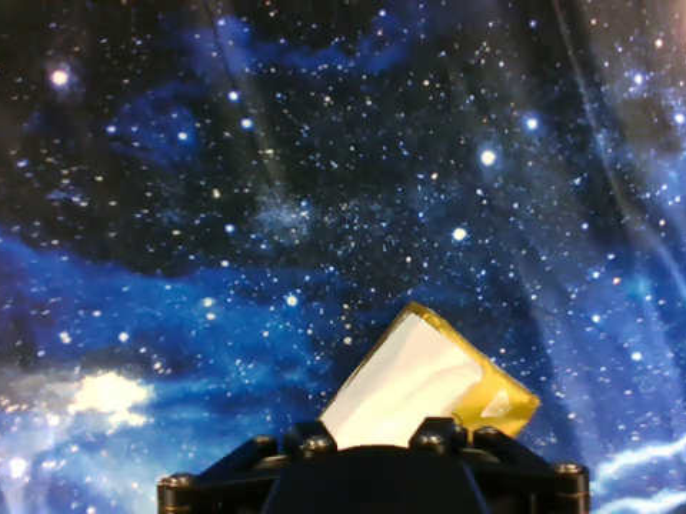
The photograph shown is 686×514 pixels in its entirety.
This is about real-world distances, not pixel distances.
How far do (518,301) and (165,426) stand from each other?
237 mm

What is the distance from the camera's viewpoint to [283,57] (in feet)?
1.345

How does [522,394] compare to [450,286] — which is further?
[450,286]

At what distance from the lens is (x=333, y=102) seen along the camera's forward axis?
412mm

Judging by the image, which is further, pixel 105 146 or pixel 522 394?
pixel 105 146

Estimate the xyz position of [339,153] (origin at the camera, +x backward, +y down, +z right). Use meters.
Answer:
(-0.412, -0.066, -0.002)

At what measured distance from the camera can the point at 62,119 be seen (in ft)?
1.311

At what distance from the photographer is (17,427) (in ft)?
1.292

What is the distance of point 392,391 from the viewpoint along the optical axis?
13.66 inches

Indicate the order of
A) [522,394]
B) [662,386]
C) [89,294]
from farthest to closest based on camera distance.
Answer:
[662,386], [89,294], [522,394]

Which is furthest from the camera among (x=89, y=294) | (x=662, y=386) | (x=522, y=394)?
(x=662, y=386)

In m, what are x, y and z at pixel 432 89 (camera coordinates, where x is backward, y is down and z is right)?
(-0.417, -0.109, 0.058)

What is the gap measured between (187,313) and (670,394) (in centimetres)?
32.4

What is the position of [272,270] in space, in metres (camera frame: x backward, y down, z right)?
(-0.408, 0.009, -0.044)

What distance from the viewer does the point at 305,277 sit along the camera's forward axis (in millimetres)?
409

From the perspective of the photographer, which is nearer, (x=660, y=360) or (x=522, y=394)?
(x=522, y=394)

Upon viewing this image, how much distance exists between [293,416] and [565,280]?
198 mm

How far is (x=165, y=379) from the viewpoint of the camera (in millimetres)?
401

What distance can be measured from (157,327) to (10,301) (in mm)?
86

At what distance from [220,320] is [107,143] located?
0.127 meters

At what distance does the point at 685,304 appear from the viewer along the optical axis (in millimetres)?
428

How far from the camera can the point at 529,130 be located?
0.422 metres

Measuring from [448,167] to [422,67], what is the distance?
66 millimetres
